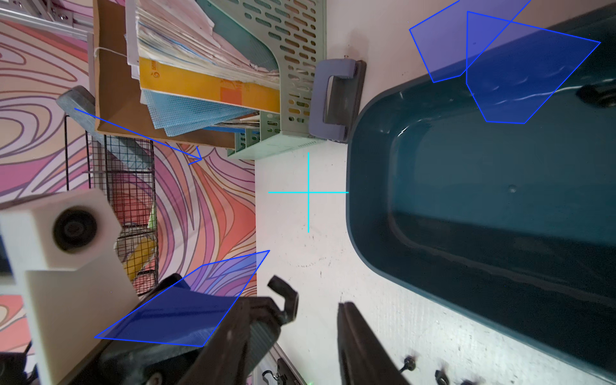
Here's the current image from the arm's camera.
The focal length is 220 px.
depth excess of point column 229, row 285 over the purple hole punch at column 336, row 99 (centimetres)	36.8
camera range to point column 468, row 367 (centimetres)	20.8
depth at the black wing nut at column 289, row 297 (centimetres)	11.9
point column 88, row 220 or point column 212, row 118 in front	point column 88, row 220
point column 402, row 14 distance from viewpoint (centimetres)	25.6
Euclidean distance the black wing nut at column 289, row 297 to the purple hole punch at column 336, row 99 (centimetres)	29.2
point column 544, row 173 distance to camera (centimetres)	16.2
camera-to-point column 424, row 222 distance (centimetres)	23.7
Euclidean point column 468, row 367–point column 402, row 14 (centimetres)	36.1
